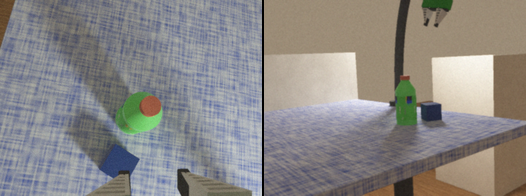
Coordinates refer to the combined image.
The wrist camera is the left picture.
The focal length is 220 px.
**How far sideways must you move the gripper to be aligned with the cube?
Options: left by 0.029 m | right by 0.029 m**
left by 0.029 m

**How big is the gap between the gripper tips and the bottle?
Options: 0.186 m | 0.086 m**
0.186 m

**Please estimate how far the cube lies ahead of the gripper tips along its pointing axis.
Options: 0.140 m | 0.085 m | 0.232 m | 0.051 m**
0.232 m

